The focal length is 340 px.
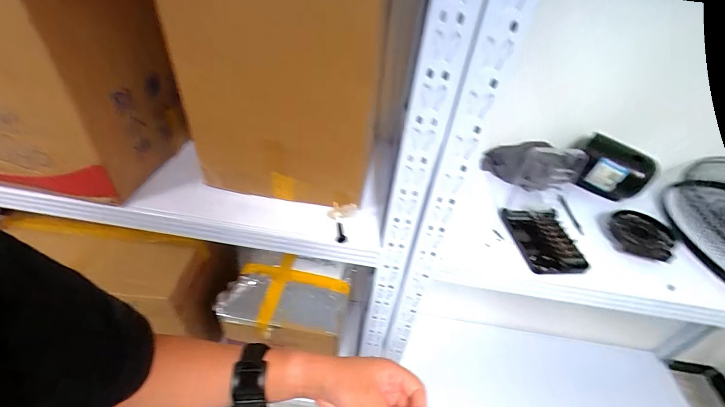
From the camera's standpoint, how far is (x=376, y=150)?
33.56 inches

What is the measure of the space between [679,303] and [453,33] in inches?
24.82

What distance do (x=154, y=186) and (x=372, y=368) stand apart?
0.532 m

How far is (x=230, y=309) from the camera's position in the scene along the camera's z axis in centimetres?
97.6

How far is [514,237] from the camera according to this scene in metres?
0.690

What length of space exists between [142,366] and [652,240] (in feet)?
2.861

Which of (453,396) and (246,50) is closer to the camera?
(246,50)

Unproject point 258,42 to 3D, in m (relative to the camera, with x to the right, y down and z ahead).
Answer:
(-0.106, -0.164, 0.342)

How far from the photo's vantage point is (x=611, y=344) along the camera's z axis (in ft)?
4.438

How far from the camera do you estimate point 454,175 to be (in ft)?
1.601

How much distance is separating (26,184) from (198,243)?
1.488 ft

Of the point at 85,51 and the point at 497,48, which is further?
the point at 85,51

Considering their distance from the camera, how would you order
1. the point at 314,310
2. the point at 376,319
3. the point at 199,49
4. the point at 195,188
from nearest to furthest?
the point at 199,49
the point at 195,188
the point at 376,319
the point at 314,310

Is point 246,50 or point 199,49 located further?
point 199,49

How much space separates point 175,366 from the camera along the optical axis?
1.154 feet

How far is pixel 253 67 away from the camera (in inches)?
16.03

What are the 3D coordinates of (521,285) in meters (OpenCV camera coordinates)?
(0.295, 0.153, 0.622)

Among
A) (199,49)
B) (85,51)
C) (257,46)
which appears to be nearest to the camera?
(257,46)

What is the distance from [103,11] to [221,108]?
19.9 centimetres

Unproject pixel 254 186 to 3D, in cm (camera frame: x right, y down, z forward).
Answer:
(-22.0, -3.5, 68.3)

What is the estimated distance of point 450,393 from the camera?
119.7 cm

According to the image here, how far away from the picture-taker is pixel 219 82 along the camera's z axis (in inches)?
19.16

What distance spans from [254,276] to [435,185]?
2.486ft
